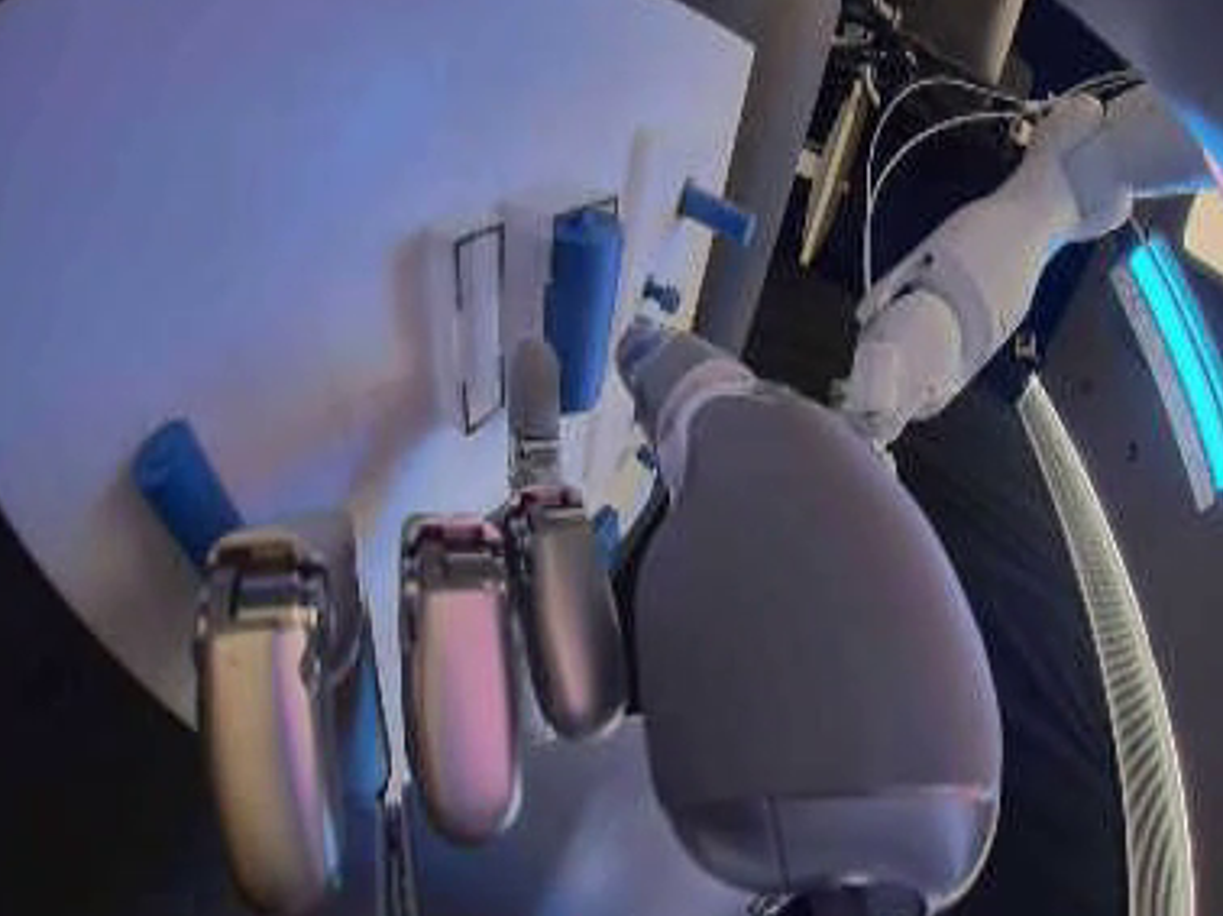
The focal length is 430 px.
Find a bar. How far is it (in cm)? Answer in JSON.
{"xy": [580, 296], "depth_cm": 14.1}
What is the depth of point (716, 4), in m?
0.18
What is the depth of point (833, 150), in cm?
132.5
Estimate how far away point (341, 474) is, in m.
0.11
